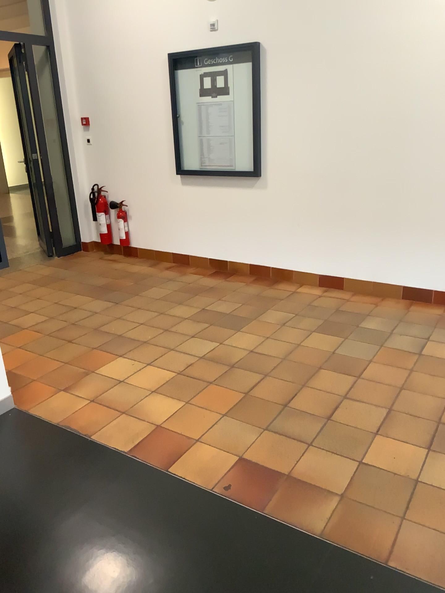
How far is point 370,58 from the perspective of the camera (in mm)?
3799

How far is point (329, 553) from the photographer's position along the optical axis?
1792mm

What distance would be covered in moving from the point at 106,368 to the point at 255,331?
1131mm

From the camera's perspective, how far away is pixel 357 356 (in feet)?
10.7

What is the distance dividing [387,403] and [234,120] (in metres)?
3.00

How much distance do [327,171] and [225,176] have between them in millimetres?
1043

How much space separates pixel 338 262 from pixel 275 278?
633mm

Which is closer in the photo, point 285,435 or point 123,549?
point 123,549

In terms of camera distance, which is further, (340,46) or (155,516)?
(340,46)

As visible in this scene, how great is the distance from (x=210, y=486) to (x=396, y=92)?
3182mm

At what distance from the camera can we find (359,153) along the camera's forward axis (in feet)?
13.3

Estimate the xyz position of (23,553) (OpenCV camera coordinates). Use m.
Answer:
(-0.74, 0.98, 1.84)

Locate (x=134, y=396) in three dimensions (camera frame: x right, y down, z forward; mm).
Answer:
(-507, 618, 2869)

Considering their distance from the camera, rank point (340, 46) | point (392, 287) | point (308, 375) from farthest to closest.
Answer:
point (392, 287)
point (340, 46)
point (308, 375)

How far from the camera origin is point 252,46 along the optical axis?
428 cm

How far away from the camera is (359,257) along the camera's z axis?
4359 mm

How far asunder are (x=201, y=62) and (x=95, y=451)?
3660 mm

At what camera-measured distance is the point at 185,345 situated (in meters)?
3.51

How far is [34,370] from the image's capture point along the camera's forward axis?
3.19 metres

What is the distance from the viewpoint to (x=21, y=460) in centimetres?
233

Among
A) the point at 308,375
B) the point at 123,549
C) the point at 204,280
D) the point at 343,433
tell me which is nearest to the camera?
the point at 123,549

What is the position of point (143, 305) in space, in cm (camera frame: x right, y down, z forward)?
(-67, 14, 423)

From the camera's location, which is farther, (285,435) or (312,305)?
(312,305)
